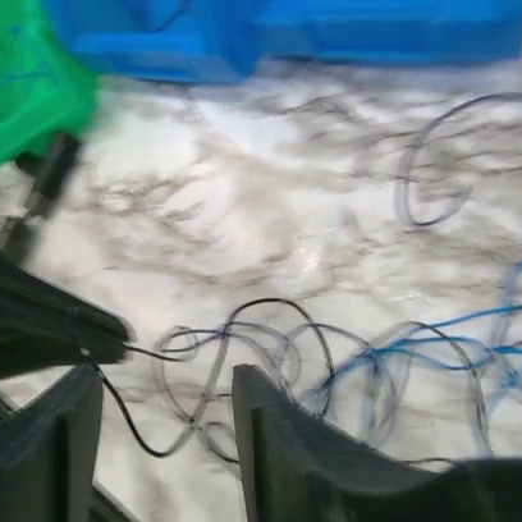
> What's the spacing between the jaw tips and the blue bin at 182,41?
Around 0.260 metres.
